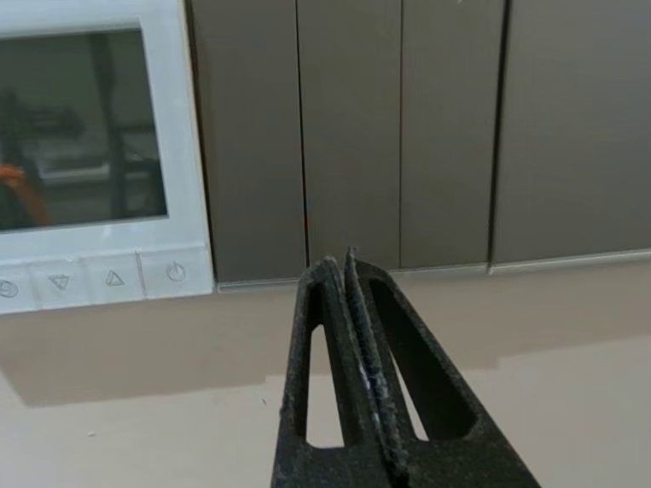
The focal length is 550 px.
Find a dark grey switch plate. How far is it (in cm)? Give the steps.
Pixel: (350, 128)
Edge pixels: (303, 134), (399, 134)
Apparent size = 399 - 303 = 96 px
Actual size ≈ 2.7 cm
Distance from the camera = focal length · actual size / apparent size = 550 · 2.7 / 96 = 15.5 cm
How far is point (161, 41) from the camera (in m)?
0.133
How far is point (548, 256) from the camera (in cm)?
16.9
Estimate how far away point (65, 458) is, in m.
0.198
